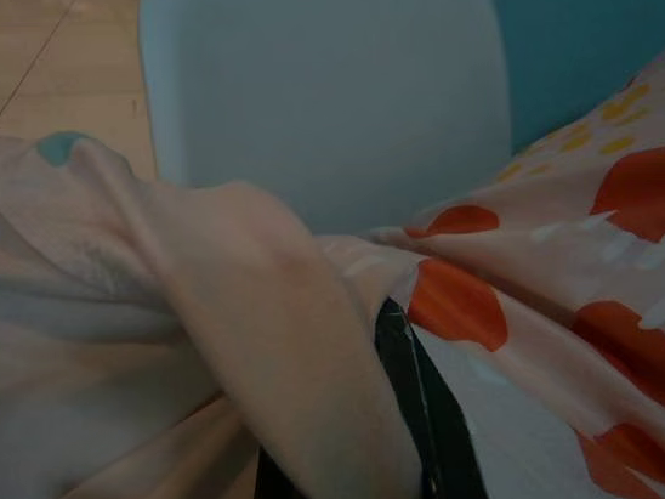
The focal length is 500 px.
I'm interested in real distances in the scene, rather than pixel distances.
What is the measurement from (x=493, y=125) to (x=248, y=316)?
415mm

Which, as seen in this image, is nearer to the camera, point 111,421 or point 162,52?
point 111,421

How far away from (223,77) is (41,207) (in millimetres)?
182

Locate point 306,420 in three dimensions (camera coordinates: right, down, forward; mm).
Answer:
(-3, 22, 62)

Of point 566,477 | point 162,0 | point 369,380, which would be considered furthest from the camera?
point 162,0

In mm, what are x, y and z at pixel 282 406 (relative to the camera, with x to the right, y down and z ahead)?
(-6, 20, 62)

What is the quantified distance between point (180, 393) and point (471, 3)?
37.5cm

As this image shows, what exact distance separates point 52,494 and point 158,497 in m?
0.024

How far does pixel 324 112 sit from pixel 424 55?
9.8 centimetres

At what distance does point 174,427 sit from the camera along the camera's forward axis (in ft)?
0.331

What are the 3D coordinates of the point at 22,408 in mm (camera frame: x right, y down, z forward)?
(-68, 35, 106)

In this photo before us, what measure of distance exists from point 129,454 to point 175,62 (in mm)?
205

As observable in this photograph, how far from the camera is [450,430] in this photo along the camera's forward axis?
0.217 ft

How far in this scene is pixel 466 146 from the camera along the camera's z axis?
1.414 feet

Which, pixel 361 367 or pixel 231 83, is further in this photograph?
pixel 231 83

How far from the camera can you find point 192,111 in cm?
26.1

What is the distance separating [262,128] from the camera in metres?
0.301

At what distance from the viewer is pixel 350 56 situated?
0.332m

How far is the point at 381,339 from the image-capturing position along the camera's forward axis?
2.93 inches

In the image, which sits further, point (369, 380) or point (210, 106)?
point (210, 106)

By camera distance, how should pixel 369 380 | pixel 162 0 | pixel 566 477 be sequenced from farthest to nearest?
pixel 162 0
pixel 566 477
pixel 369 380

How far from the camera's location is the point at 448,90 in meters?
0.395

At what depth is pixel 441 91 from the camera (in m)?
0.392
